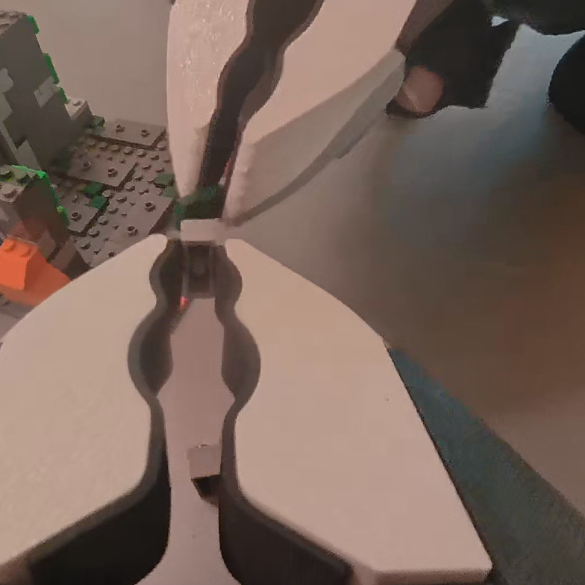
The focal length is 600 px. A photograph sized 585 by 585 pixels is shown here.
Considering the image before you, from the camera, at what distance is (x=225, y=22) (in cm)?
15.1

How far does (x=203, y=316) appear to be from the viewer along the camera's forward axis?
24.0cm

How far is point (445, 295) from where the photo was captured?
23.9cm

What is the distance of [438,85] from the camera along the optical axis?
0.690ft

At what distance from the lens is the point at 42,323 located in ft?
0.30

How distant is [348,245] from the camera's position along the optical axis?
10.17 inches

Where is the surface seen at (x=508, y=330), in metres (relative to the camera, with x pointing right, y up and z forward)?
(0.074, -0.013, 0.227)

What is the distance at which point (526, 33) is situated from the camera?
0.35 m

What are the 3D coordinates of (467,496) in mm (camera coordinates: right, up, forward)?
(20, -24, 76)

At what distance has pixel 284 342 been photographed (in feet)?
0.32

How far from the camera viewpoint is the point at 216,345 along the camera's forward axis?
23.1 cm
